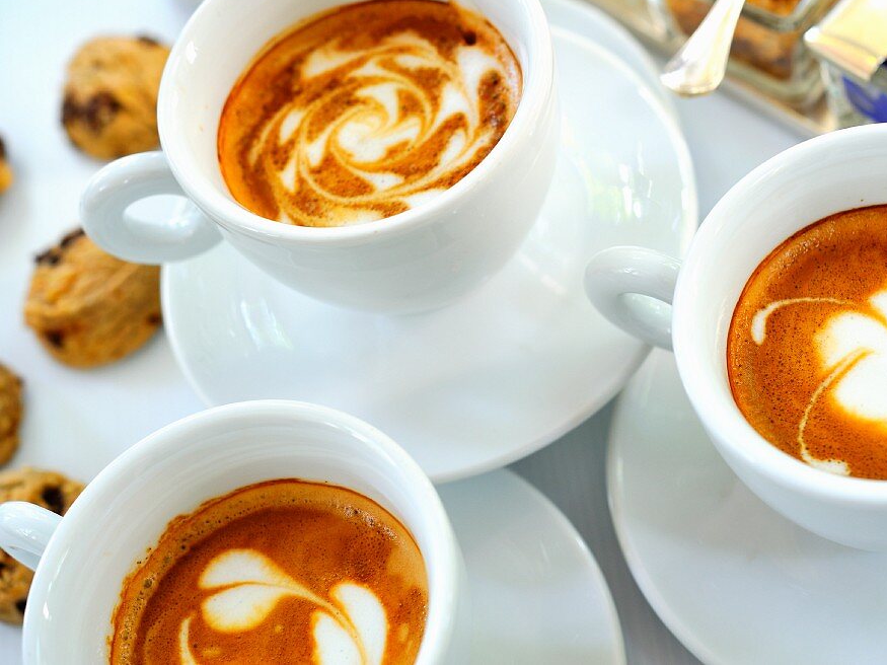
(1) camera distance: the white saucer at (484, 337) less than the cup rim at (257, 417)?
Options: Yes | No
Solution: No
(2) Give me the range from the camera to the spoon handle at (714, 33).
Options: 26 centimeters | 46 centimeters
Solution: 46 centimeters
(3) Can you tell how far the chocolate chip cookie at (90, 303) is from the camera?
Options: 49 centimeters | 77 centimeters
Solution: 49 centimeters
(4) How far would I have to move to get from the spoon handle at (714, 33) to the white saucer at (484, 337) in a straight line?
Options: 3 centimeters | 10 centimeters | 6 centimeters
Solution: 10 centimeters
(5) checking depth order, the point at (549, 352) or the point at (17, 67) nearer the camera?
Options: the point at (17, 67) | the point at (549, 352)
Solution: the point at (549, 352)
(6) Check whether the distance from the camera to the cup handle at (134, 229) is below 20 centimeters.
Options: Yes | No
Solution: No
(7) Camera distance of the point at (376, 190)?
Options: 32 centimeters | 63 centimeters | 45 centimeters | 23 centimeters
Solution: 45 centimeters
